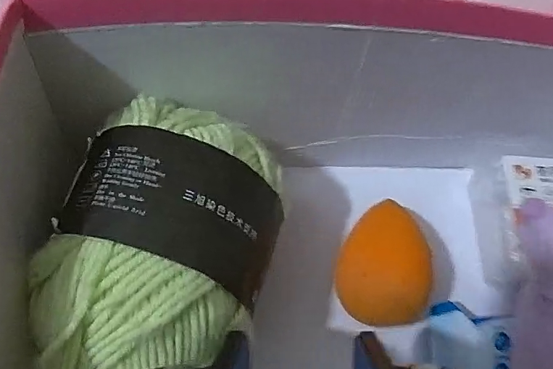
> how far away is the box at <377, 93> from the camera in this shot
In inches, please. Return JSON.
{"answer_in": 8.0}
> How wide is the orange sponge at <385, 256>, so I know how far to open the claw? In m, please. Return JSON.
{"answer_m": 0.036}
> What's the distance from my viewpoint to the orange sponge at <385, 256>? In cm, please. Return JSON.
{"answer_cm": 19.7}
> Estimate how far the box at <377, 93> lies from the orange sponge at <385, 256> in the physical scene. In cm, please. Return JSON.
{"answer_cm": 6.2}
